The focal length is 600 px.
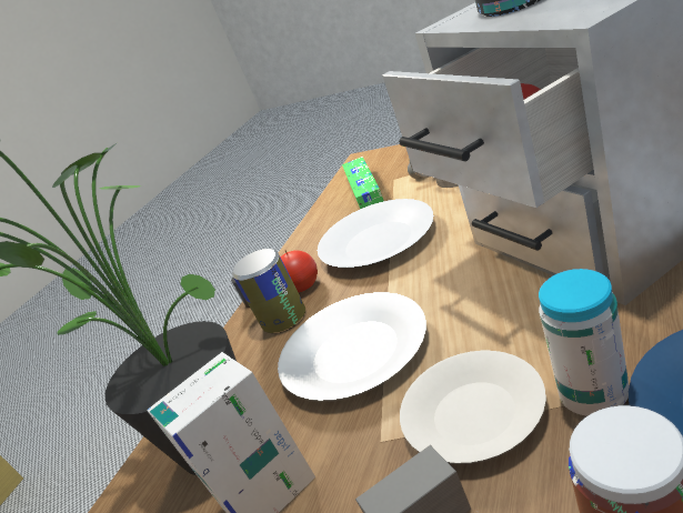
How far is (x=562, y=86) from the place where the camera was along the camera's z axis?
574mm

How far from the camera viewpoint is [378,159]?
1353 mm

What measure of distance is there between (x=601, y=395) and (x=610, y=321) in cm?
8.3

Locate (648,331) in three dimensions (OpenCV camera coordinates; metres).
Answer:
(0.338, 0.082, 0.636)

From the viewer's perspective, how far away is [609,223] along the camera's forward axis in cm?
63.5

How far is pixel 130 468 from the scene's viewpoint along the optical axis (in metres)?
0.766

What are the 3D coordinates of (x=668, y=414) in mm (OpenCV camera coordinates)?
(302, 146, 530)

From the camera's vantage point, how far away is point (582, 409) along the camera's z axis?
564 mm

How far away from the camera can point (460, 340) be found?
73.7 centimetres

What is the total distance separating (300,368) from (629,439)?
46.7 cm

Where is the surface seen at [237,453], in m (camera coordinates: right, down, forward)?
(-0.100, 0.189, 0.571)

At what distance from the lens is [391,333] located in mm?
794

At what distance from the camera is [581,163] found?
2.026 ft

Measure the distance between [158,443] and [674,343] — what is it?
563 mm

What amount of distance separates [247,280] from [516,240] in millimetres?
375

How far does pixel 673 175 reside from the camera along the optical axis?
653mm
